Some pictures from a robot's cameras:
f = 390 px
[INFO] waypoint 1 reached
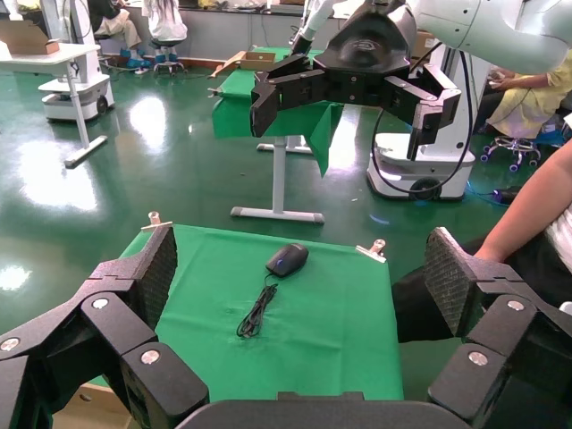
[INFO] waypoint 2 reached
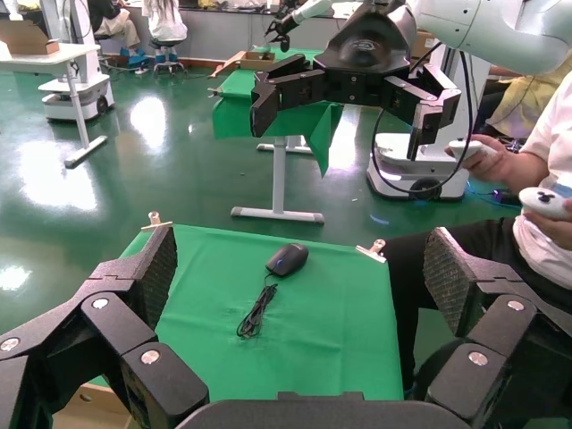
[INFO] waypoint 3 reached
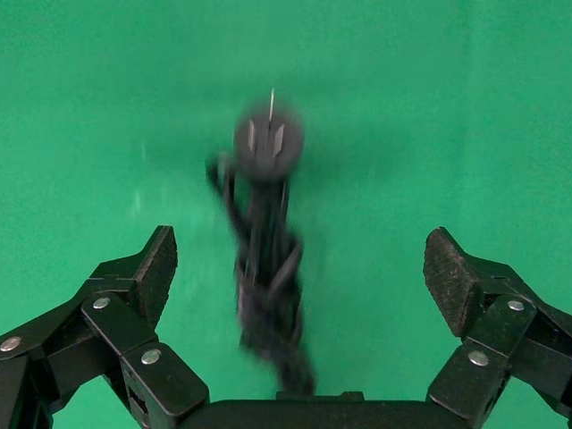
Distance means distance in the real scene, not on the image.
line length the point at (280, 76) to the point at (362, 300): 0.15 m
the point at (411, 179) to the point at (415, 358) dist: 0.12 m
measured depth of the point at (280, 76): 0.23 m
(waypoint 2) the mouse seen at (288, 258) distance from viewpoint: 0.84 m
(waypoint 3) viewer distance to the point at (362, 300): 0.24 m
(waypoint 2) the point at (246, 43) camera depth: 4.99 m
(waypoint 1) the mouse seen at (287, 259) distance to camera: 0.84 m
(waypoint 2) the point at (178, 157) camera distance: 2.86 m
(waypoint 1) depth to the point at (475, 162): 3.00 m
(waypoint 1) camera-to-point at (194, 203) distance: 2.34 m
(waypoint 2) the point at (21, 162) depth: 2.64 m
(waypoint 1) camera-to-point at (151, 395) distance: 0.08 m
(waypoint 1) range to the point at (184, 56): 5.13 m
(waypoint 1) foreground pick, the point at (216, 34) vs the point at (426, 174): the point at (426, 174)
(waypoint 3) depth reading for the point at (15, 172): 0.24 m
